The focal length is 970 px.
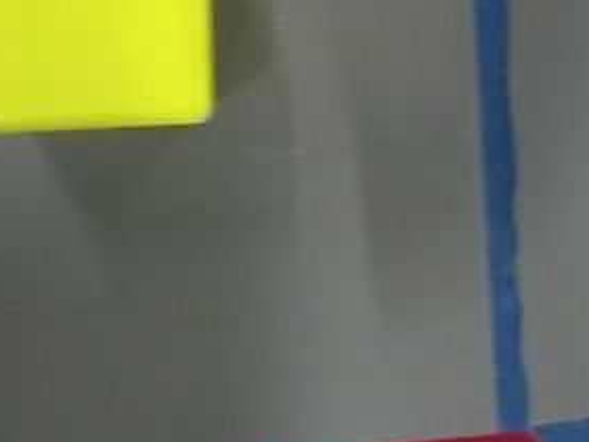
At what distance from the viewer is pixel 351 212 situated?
0.873 ft

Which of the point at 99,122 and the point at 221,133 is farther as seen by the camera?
the point at 221,133

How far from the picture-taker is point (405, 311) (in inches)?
10.71

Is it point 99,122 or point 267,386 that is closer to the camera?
point 99,122

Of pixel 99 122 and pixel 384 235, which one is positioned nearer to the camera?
pixel 99 122

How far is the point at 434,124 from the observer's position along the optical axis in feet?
0.867

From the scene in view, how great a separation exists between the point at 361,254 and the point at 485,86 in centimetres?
5.7

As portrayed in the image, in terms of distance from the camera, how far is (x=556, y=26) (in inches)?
10.36

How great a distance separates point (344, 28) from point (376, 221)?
5.3cm

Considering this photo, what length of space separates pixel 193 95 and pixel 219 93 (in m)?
0.049

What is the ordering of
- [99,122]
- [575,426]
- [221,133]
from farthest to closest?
[575,426], [221,133], [99,122]

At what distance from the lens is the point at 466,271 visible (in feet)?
0.892

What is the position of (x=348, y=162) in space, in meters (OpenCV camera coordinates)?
(0.015, -0.016, 0.264)

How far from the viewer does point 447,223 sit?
10.60 inches

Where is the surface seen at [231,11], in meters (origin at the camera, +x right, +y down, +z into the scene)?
(-0.017, -0.055, 0.254)

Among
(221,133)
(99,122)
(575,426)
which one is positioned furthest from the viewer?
(575,426)

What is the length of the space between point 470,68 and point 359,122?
3.4 cm

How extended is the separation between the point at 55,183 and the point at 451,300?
0.113m

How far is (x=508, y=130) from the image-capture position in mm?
267

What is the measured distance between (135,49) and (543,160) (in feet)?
0.403

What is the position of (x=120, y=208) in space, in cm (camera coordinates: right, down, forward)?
(-4.6, -0.3, 26.0)

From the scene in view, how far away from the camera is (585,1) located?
26.3cm

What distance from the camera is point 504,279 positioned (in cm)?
27.3
